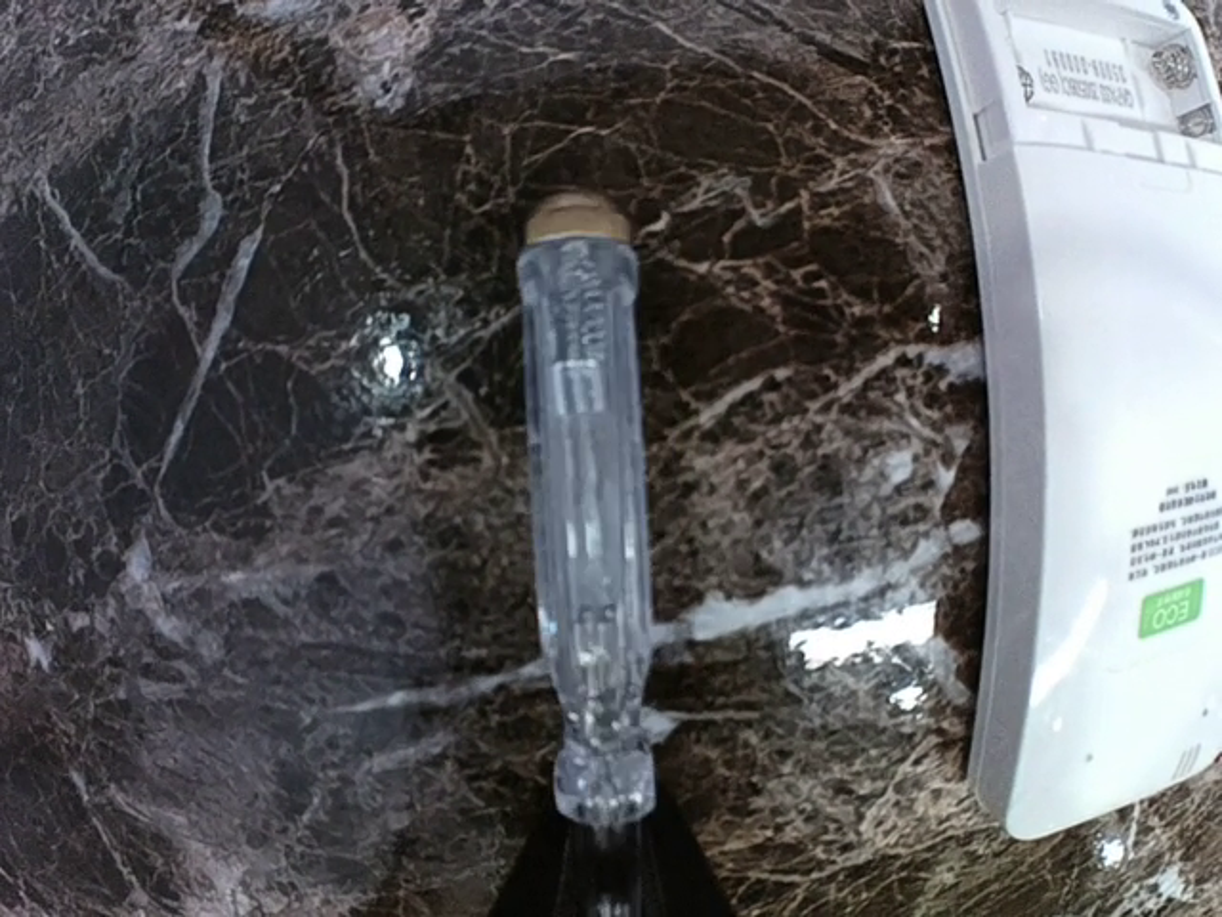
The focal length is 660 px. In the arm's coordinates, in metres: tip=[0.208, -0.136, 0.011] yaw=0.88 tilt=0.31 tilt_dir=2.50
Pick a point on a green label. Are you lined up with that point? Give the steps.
Green label: at (1156, 610)
Going straight down, the gripper lands at: (611, 807)
Gap right in the picture ≈ 0.079 m
Gap up in the picture ≈ 0.033 m
Picture right, in the arm's axes = (cos(yaw), sin(yaw)) = (cos(0.88), sin(0.88)) = (0.637, 0.771)
Picture up, in the arm's axes = (-sin(yaw), cos(yaw)) = (-0.771, 0.637)
Move = gap right × picture right + gap up × picture up = 0.079 × (0.637, 0.771) + 0.033 × (-0.771, 0.637) = (0.025, 0.082) m
Goal = tip + move = (0.208, -0.136) + (0.025, 0.082) = (0.233, -0.054) m
Distance to move = √(0.025² + 0.082²) = 0.086 m
Lined up (within 0.02 m)? 0.086 ≥ 0.02, so no
